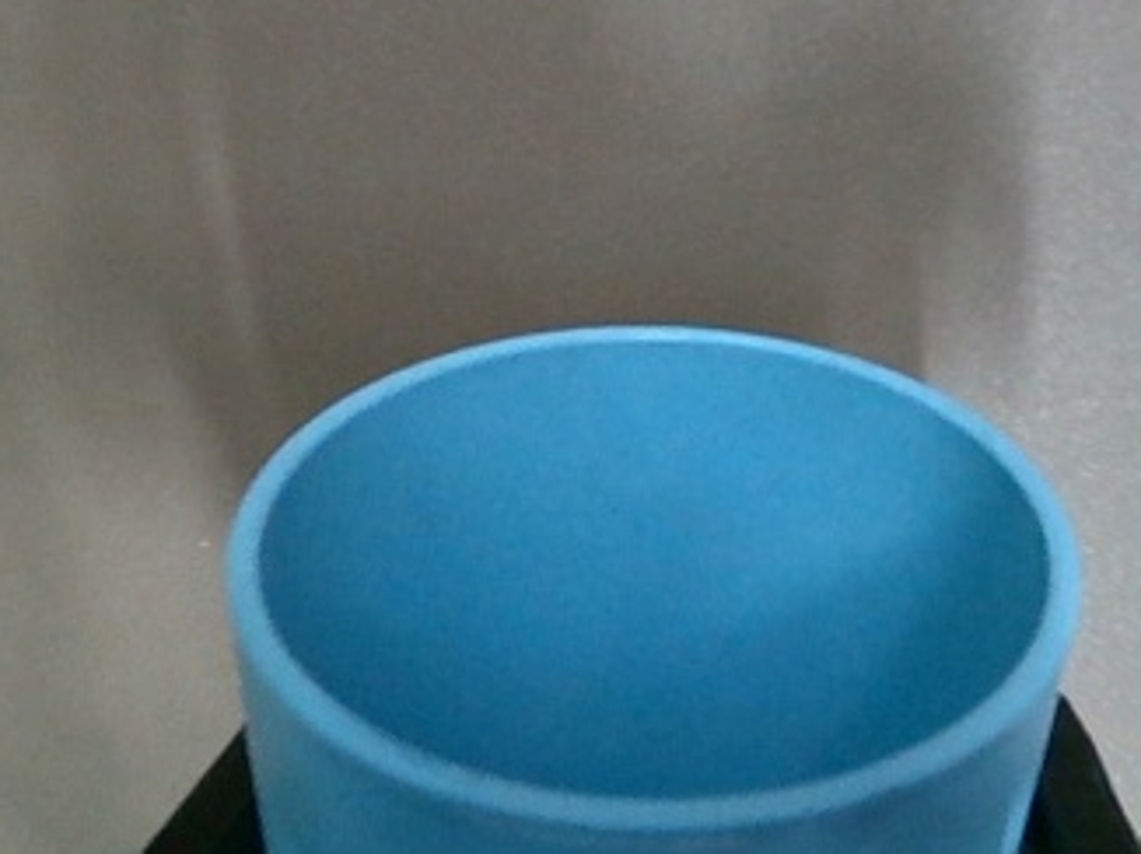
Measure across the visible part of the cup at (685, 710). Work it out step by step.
Actual size ~ 6.4 cm
Edges: (246, 710), (1051, 710)
Size in the image = 1051 - 246 = 805 px
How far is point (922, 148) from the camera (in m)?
0.181
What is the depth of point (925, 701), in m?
0.146
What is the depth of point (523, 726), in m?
0.160
